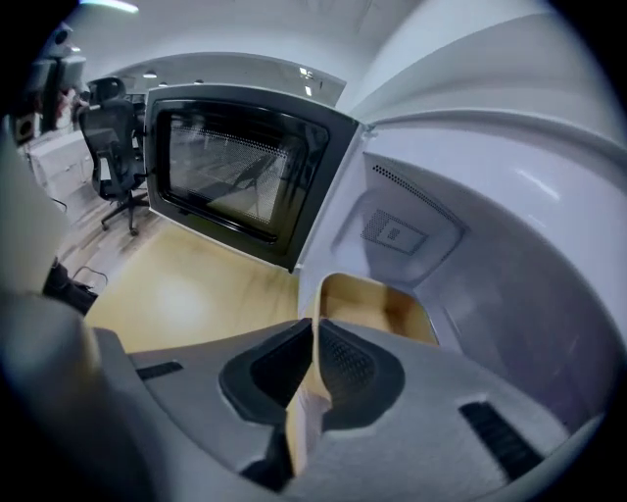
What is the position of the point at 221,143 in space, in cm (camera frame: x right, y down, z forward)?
(-12.6, -14.1, 15.8)

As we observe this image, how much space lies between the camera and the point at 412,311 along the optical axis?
0.539 ft

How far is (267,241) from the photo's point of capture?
0.231 m

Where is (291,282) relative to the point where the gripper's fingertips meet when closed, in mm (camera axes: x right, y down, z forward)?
(-33, 10, 147)

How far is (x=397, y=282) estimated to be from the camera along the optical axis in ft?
0.919

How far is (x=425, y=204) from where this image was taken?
0.565 feet

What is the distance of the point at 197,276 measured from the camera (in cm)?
19.3

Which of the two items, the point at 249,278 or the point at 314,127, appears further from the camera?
the point at 249,278

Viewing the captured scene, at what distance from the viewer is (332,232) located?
19.6cm

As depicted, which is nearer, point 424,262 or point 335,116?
point 335,116

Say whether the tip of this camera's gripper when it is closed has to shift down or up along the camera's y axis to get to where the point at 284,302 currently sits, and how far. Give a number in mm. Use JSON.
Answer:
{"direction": "down", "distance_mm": 34}

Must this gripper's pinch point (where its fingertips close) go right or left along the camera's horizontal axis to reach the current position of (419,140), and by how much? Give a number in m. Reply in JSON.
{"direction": "right", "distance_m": 0.067}

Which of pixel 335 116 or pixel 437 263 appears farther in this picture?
pixel 437 263

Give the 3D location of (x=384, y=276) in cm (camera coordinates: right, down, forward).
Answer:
(13.7, 5.7, 27.1)

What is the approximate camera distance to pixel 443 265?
0.251 metres

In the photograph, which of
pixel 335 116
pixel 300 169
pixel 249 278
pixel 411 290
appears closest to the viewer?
pixel 335 116

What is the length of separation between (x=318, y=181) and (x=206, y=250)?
0.225 meters

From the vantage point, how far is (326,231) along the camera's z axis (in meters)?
0.197

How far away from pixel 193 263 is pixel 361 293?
25.9 centimetres

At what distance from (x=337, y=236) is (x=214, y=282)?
199 mm

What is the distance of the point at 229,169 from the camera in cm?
18.0

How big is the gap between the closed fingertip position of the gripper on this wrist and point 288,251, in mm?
138

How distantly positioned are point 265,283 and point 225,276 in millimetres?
67

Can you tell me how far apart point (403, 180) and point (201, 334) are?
1.005 feet

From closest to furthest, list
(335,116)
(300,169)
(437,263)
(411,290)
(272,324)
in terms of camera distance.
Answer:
(335,116)
(300,169)
(272,324)
(437,263)
(411,290)

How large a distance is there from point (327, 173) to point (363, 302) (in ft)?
0.512

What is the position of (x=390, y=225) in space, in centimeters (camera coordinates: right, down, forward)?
(12.1, -3.5, 22.0)
